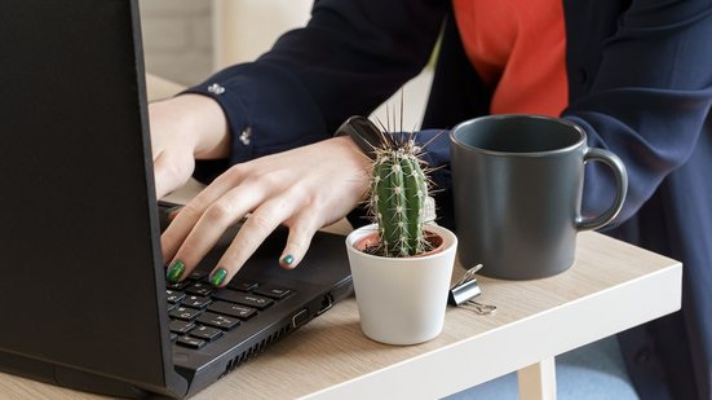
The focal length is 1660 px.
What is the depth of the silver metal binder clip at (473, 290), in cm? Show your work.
Endpoints: (479, 264), (479, 314)
Physical span ≈ 3.0 cm
Span in pixels = 314 - 264 = 50 px
Distance from the camera = focal length * physical span / span in pixels = 1660 * 3.0 / 50 = 99.6 cm
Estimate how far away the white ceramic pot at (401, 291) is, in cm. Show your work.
Endpoints: (429, 222), (429, 341)
Physical span ≈ 6.7 cm
Span in pixels = 341 - 222 = 119 px
Distance from the camera = focal length * physical span / span in pixels = 1660 * 6.7 / 119 = 93.5 cm
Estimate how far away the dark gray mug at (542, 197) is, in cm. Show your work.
Endpoints: (452, 194), (626, 194)
Physical span ≈ 10.7 cm
Span in pixels = 626 - 452 = 174 px
Distance from the camera = focal length * physical span / span in pixels = 1660 * 10.7 / 174 = 102.1 cm
